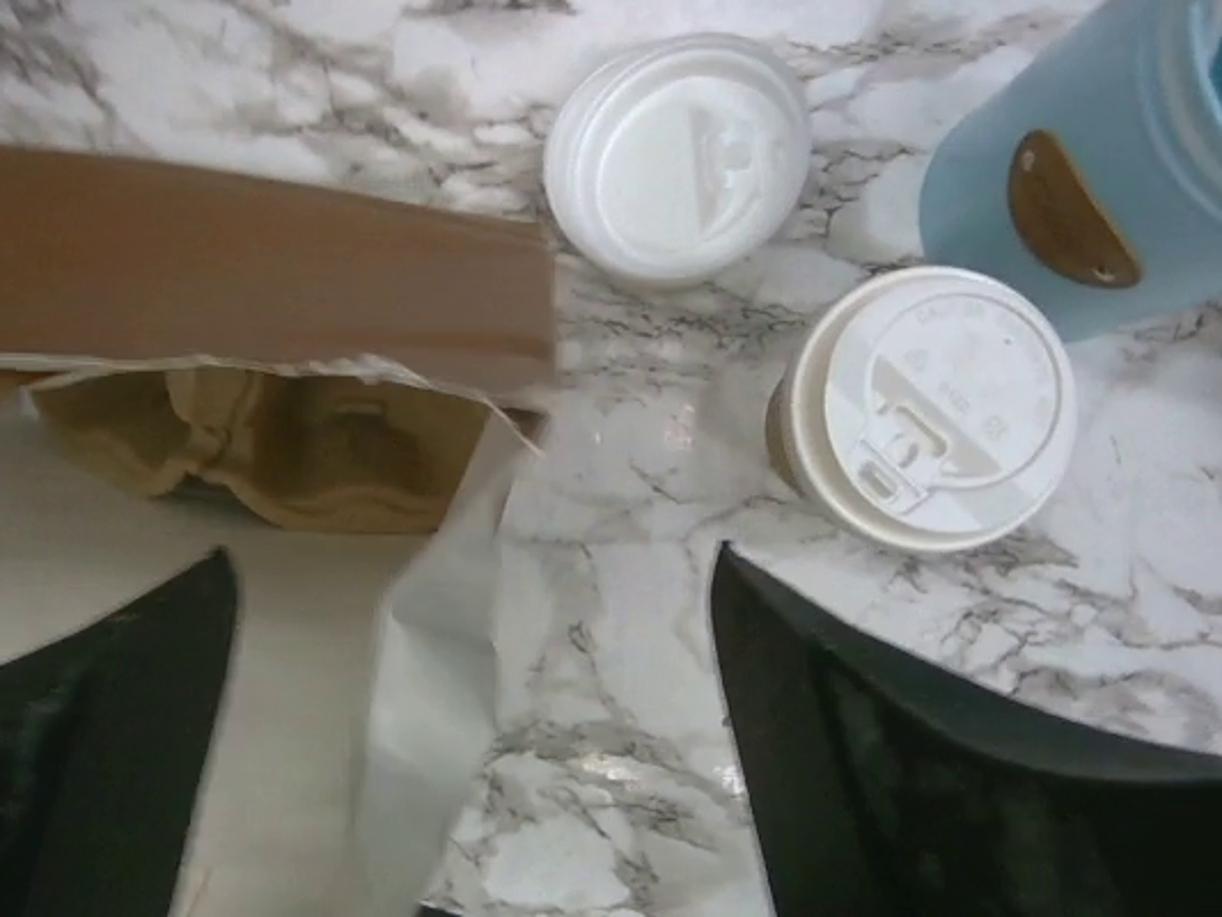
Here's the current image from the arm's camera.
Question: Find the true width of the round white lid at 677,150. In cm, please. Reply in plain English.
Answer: I'd say 9.6 centimetres.

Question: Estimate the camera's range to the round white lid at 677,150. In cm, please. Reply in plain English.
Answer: Approximately 33.8 centimetres.

